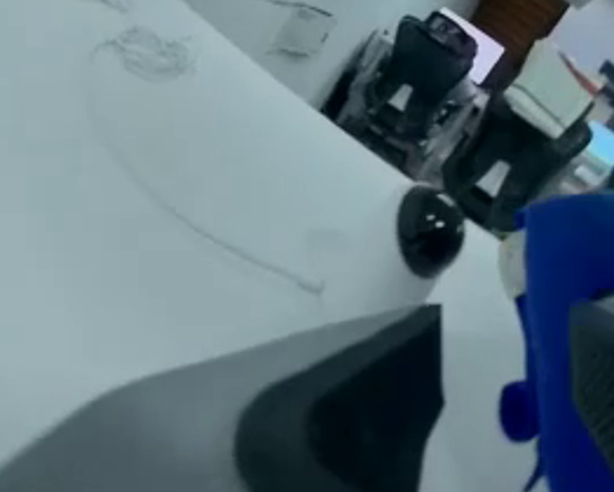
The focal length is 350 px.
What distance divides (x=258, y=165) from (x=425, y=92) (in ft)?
5.85

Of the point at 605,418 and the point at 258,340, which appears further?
the point at 258,340

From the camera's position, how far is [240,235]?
11.49 inches

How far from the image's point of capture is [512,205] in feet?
4.53

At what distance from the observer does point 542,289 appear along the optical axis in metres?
0.12

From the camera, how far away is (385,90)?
192.9 centimetres

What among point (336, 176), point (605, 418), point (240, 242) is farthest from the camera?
point (336, 176)

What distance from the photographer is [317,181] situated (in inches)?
15.73

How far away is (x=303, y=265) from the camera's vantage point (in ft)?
0.98

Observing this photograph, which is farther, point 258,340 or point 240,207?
point 240,207

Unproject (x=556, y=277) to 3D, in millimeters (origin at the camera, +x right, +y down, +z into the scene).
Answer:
(95, 19, 120)

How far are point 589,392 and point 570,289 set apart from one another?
55 millimetres

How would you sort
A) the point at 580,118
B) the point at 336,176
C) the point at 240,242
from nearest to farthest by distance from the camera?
the point at 240,242 → the point at 336,176 → the point at 580,118

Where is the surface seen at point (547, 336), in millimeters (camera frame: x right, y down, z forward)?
(89, 42, 122)

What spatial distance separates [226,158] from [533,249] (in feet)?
0.96

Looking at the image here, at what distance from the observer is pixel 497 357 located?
303 millimetres

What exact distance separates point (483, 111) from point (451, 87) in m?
0.52

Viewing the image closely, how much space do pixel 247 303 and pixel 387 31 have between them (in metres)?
2.63

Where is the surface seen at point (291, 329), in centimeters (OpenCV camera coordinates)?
(-1.1, 5.3, 25.1)

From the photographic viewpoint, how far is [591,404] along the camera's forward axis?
7.7 cm

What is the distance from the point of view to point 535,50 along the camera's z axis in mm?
1021

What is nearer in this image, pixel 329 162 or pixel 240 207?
pixel 240 207

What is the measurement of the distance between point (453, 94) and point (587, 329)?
2.11m
